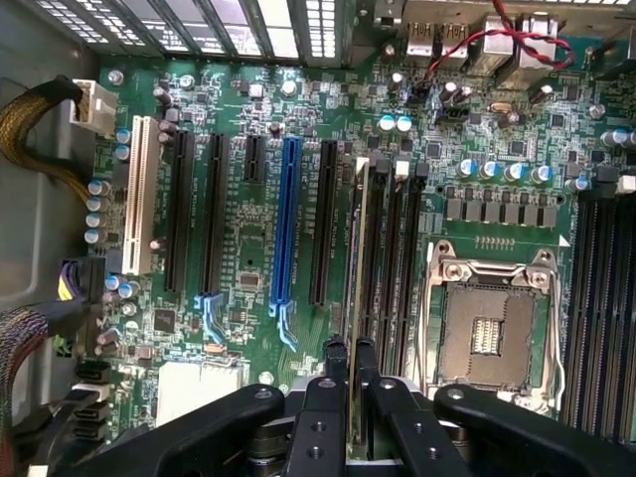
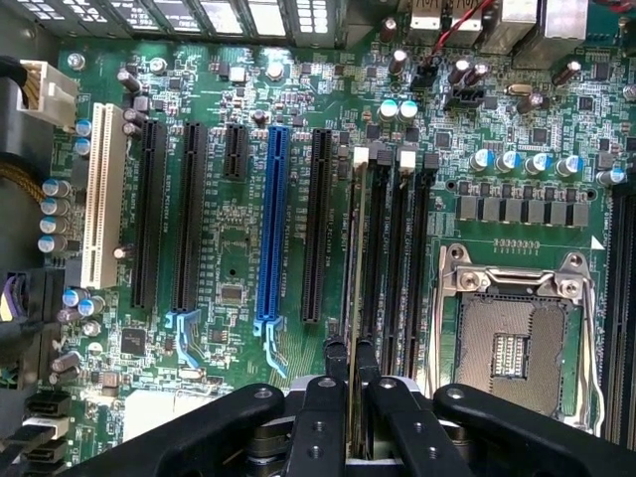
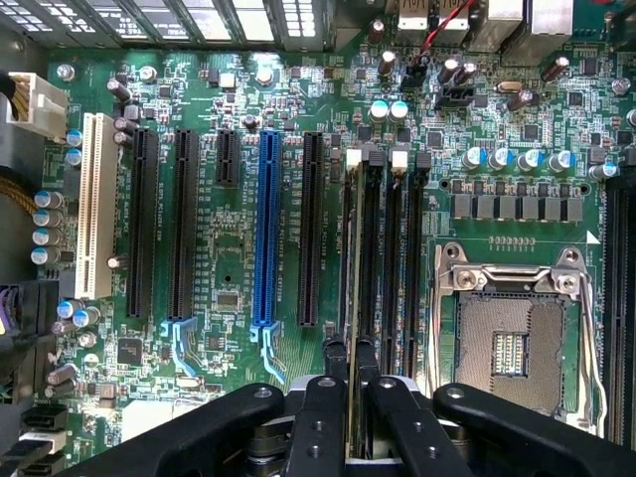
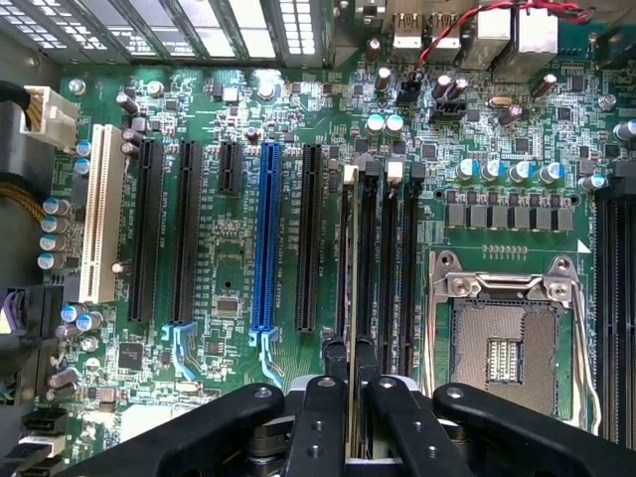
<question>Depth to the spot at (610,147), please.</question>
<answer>Approx. 7.5 inches</answer>
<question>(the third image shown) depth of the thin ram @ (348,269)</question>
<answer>Approx. 7.4 inches</answer>
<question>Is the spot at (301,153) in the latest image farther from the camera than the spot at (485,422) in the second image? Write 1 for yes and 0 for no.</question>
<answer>1</answer>
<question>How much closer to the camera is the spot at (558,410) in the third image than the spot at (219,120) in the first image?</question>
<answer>1.6 inches</answer>
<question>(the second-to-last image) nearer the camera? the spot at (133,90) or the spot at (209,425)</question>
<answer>The spot at (209,425)</answer>
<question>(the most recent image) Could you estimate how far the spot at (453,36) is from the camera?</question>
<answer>Approx. 7.2 inches</answer>
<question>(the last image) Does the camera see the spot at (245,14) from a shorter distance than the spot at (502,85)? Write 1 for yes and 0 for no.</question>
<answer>1</answer>
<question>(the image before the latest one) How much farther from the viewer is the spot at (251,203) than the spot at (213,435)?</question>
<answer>Approx. 4.1 inches</answer>
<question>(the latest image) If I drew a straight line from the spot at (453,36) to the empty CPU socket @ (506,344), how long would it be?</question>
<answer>Approx. 5.8 inches</answer>
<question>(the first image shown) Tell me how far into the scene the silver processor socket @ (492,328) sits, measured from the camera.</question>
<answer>Approx. 8.5 inches</answer>
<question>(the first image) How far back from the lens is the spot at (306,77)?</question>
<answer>Approx. 8.6 inches</answer>
